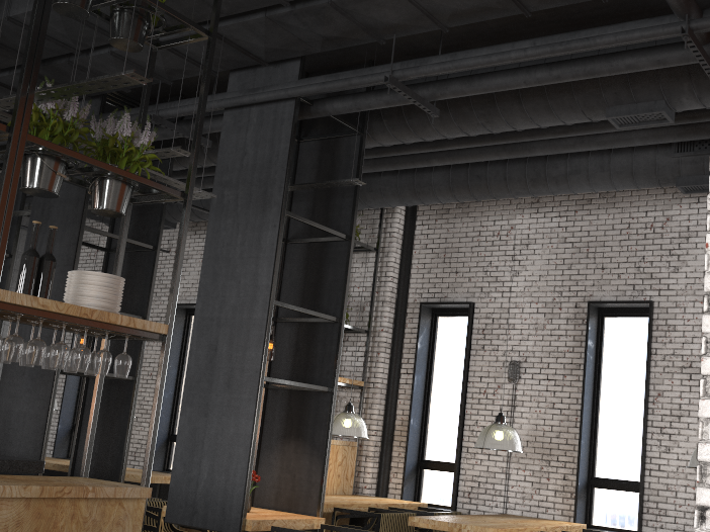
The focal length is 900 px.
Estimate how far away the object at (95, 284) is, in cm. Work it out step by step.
Opposite edges: (66, 282), (124, 283)
True size ~ 35.9 cm
Size in pixels = sqrt((124 - 66)**2 + (283 - 282)**2) = 58 px
Distance = focal length * true size / size in pixels = 900 * 35.9 / 58 = 557.1 cm
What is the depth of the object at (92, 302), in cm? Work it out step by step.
Opposite edges: (63, 301), (121, 299)
True size ~ 35.6 cm
Size in pixels = sqrt((121 - 63)**2 + (301 - 299)**2) = 58 px
Distance = focal length * true size / size in pixels = 900 * 35.6 / 58 = 552.4 cm
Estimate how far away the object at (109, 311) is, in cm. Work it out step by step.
Opposite edges: (80, 306), (120, 306)
True size ~ 24.7 cm
Size in pixels = 120 - 80 = 40 px
Distance = focal length * true size / size in pixels = 900 * 24.7 / 40 = 555.8 cm
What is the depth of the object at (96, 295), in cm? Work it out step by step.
Opposite edges: (63, 296), (121, 298)
True size ~ 35.6 cm
Size in pixels = sqrt((121 - 63)**2 + (298 - 296)**2) = 58 px
Distance = focal length * true size / size in pixels = 900 * 35.6 / 58 = 552.4 cm
